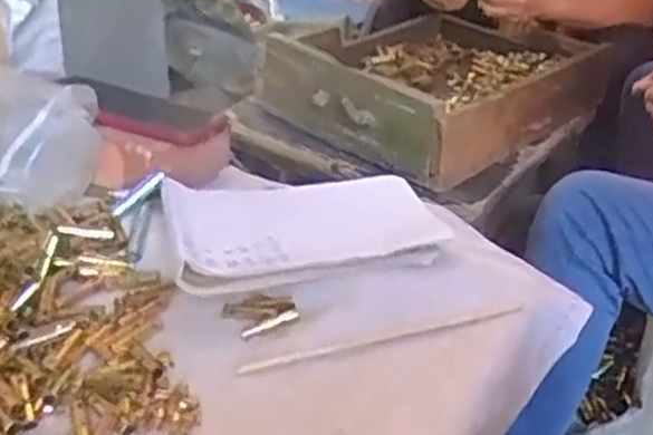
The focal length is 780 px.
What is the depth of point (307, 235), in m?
0.60
